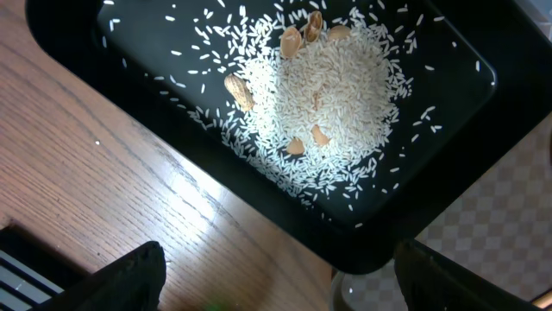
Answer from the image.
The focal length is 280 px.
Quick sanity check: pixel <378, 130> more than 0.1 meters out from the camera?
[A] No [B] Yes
B
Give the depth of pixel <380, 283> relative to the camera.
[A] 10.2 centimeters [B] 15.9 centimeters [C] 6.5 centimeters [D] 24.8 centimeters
D
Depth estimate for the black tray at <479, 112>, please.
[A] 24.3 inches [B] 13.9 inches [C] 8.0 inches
C
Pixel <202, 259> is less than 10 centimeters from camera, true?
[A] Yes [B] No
B
